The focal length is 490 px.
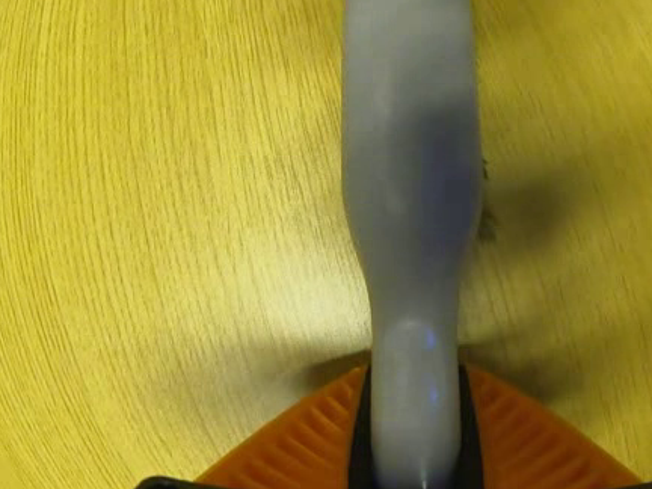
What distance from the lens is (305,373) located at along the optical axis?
14.3 cm

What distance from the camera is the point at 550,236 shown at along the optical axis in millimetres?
132

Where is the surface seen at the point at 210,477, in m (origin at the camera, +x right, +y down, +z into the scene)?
(-0.027, 0.057, 0.090)

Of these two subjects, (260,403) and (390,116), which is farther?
(260,403)

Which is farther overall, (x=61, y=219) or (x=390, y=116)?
(x=61, y=219)

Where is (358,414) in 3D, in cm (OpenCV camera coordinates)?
(0.6, 4.9, 11.5)

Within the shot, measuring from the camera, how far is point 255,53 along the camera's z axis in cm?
14.2

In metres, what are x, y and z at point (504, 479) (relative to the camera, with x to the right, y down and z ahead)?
(0.033, 0.056, 0.084)

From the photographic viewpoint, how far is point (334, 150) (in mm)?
139

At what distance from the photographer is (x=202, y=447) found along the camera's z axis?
0.487 feet

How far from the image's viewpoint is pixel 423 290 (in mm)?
104

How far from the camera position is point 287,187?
0.141 meters

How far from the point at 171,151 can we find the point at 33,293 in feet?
0.268

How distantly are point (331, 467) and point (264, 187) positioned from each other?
89 mm

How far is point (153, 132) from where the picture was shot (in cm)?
14.6

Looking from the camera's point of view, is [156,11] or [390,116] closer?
[390,116]

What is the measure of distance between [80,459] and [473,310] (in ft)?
0.537

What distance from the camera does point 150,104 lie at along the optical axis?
0.146 metres

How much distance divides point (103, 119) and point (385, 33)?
10.4 centimetres

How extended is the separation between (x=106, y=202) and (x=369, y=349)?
0.099m

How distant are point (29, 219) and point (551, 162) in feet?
0.591
